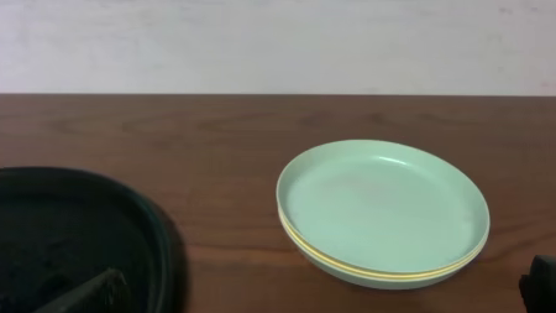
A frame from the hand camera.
* **the point at [332, 95] observed depth:** 0.614m.
* **lens-to-point at [163, 178] distance:** 0.437m.
* **nearer item, the point at [520, 147] vs the point at [240, 55]:** The point at [520, 147].
* **the point at [231, 132] camera depth:** 0.520m.
